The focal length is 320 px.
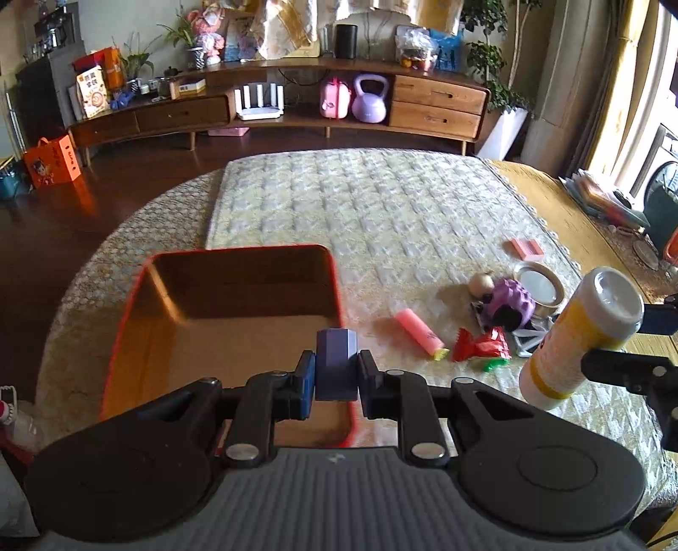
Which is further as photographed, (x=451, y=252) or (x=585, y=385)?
(x=451, y=252)

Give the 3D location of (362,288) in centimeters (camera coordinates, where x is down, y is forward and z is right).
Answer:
(0.6, 34.0, 2.8)

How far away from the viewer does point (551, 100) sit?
1.260 metres

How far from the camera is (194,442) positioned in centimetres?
6.2

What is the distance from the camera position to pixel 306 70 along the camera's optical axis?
1560 millimetres

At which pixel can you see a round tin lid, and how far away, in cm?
[539, 286], 32.8 cm

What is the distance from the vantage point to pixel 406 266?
365 millimetres

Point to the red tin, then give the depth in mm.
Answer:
(131,307), 236 mm

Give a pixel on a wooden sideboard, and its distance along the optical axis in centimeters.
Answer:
[437,106], 139.6 centimeters

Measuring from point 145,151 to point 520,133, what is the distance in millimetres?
2347

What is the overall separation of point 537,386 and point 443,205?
34.8 cm

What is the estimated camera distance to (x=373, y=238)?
15.56 inches

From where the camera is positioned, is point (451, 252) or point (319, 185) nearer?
point (451, 252)

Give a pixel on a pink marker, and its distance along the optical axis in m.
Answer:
[420,331], 0.289 m

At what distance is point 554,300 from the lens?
0.312m

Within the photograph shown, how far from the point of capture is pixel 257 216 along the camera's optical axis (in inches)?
16.33

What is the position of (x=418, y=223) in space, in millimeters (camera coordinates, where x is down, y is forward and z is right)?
(-82, 424, 115)

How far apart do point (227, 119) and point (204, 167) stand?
0.940 feet

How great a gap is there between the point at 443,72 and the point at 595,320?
5.911 ft

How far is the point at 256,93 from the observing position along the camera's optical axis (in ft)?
4.912

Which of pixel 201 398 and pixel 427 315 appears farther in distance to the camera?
pixel 427 315

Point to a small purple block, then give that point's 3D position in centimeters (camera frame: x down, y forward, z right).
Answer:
(336, 365), at (3.9, 14.5, 0.0)

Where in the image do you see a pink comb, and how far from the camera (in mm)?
(526, 249), 397 mm
